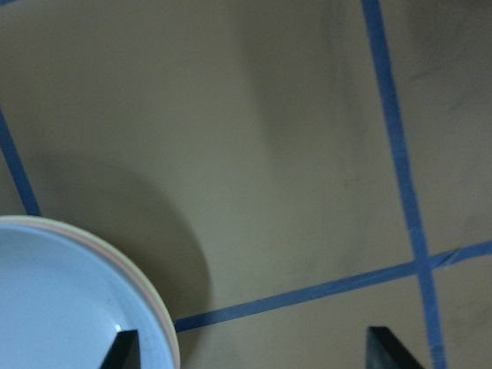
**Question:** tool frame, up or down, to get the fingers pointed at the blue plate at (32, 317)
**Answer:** Down.

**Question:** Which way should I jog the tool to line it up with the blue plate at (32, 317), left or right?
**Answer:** Left.

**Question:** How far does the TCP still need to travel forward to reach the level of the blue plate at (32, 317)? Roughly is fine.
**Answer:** Around 0.13 meters.

